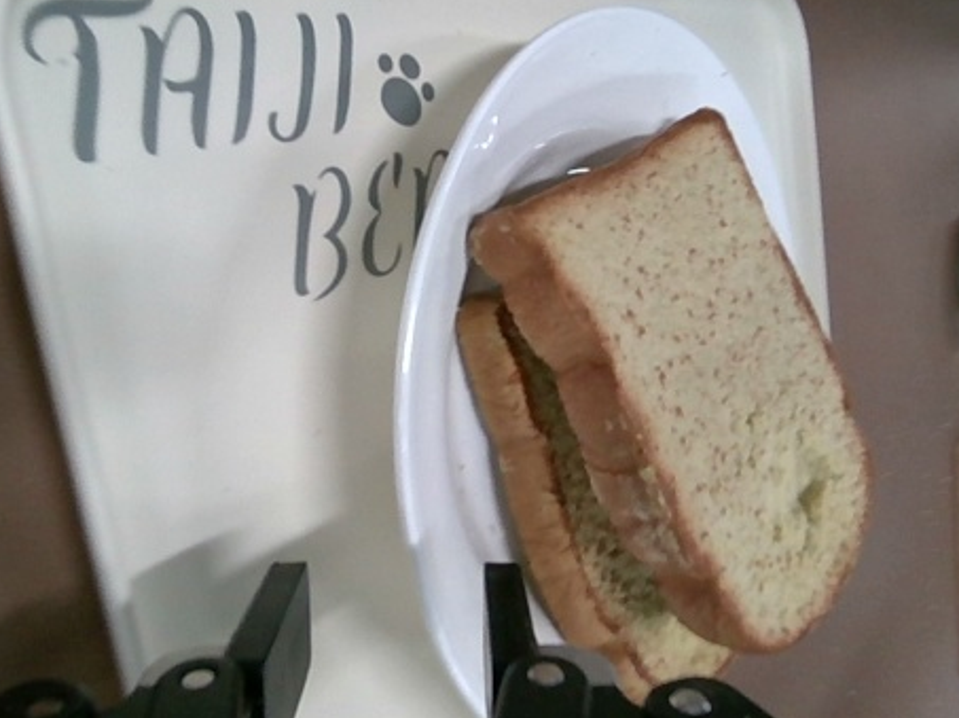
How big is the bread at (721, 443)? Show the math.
True size ≈ 13.5 cm
Opposite edges: (591, 173), (809, 625)
Size in the image = √((809 − 591)² + (625 − 173)²) = 502 px
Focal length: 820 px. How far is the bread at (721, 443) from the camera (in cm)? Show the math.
Depth = focal length × true size / size in the image = 820 × 13.5 / 502 = 22.1 cm
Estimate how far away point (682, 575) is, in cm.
20.1
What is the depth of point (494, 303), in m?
0.212
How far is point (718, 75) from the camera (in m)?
0.287
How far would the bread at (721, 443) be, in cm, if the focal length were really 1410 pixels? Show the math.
Depth = focal length × true size / size in the image = 1410 × 13.5 / 502 = 37.9 cm
